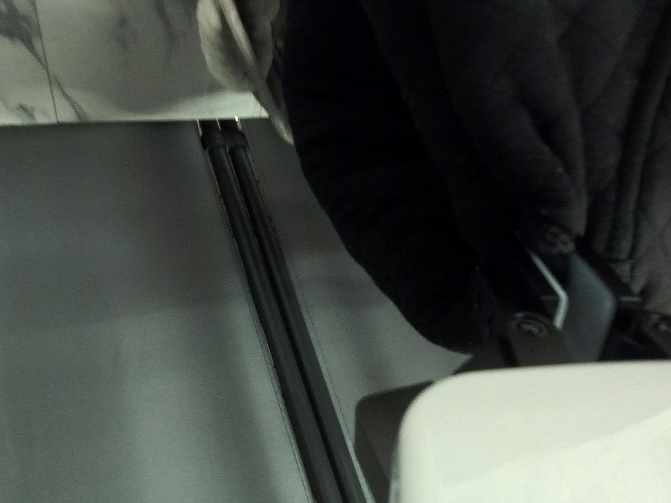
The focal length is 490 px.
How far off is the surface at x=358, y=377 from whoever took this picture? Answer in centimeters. 47.9 cm.
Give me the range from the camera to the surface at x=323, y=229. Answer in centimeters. 52.9 cm.
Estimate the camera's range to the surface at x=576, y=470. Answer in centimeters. 6.4 cm.
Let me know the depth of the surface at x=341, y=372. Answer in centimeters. 47.5 cm.
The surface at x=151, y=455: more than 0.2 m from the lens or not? Yes.
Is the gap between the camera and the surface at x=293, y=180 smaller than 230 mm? No.
